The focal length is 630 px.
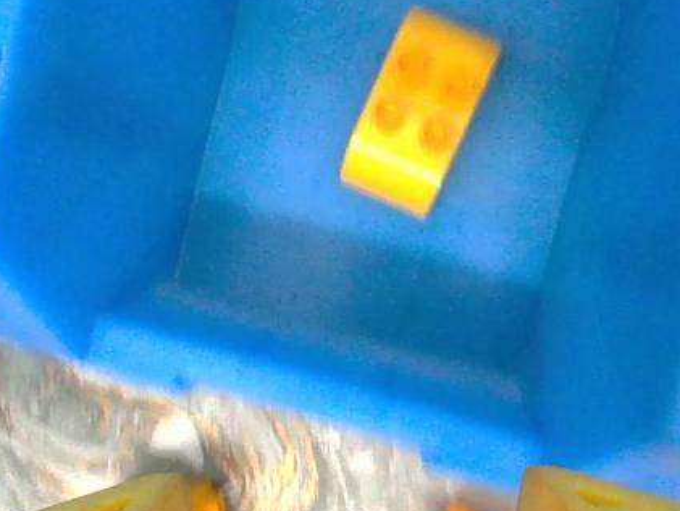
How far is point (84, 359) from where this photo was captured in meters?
0.175

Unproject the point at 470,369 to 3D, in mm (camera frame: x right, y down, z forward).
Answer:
(45, 39, 216)

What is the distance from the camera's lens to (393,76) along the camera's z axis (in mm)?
199

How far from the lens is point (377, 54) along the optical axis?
0.716 ft

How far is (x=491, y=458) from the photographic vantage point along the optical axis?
16.6 centimetres

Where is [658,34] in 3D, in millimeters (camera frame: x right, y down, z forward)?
(85, -59, 168)

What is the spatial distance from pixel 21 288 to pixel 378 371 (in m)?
0.099

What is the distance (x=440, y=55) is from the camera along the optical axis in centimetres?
19.7

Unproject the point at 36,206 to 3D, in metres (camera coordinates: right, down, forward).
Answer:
(-0.066, -0.011, 0.137)

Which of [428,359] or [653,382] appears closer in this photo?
[653,382]

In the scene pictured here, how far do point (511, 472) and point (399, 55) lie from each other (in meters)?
0.127

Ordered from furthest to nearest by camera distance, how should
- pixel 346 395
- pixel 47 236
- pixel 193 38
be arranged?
pixel 193 38 > pixel 346 395 > pixel 47 236

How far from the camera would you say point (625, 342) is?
0.134m

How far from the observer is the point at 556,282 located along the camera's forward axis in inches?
7.80

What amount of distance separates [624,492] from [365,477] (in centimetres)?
15.7

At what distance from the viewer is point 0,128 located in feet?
0.396

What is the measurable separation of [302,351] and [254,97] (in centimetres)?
9.3

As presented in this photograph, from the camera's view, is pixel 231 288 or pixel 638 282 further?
pixel 231 288

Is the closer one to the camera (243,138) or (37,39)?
(37,39)

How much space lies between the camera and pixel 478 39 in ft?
0.656

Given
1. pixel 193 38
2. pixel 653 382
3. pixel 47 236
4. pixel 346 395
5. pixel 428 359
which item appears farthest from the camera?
pixel 428 359

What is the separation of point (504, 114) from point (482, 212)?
0.113 feet
